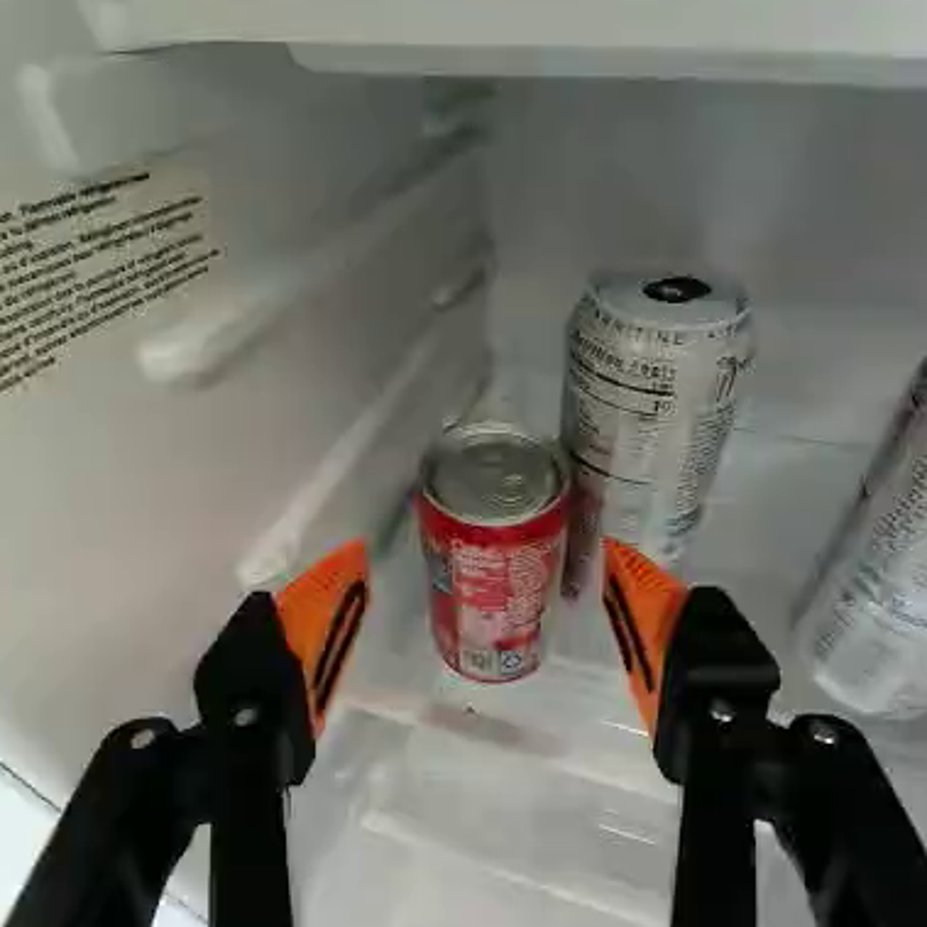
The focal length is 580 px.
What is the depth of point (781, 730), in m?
0.122
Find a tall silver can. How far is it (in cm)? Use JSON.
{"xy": [649, 417], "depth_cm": 20.1}
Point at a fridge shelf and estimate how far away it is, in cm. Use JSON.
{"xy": [710, 8], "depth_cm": 8.8}
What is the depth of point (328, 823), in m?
0.344
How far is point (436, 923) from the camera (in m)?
0.490
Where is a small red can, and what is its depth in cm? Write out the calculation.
Pixel: (492, 549)
Edge pixels: (424, 553), (563, 553)
Size in pixels = 563 - 424 = 139 px
Real size ~ 5.2 cm
Depth = focal length * real size / size in pixels = 580 * 5.2 / 139 = 21.7 cm
